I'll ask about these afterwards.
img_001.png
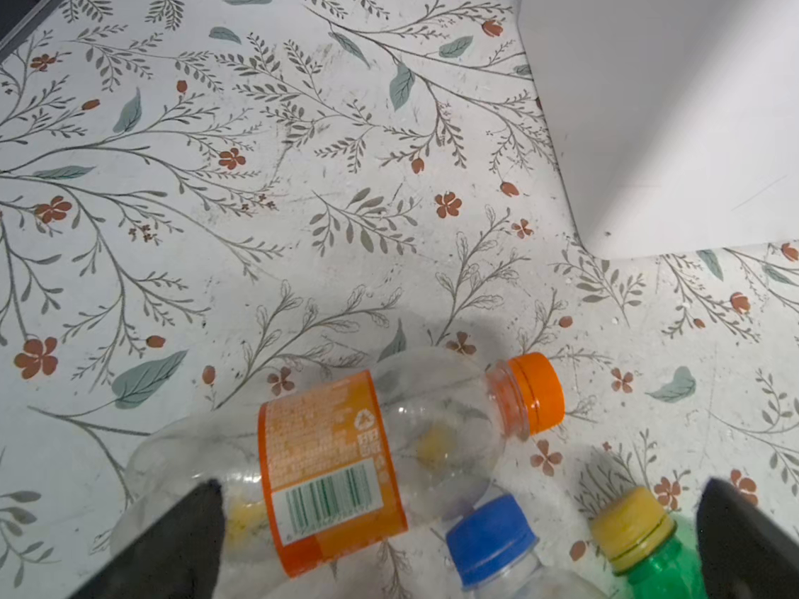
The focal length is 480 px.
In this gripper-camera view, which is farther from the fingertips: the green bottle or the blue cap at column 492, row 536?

the green bottle

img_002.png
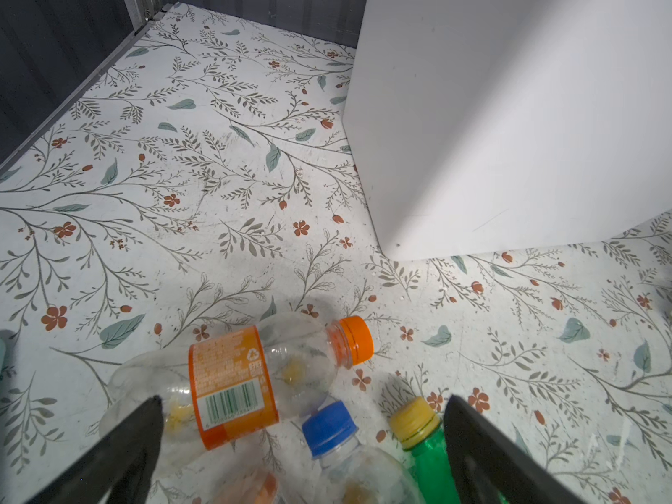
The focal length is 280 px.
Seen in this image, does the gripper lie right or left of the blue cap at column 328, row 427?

left

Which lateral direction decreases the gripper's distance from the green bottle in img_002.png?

right

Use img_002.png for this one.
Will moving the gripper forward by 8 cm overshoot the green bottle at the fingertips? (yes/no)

yes

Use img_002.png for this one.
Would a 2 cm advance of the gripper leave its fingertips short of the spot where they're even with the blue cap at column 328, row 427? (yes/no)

yes

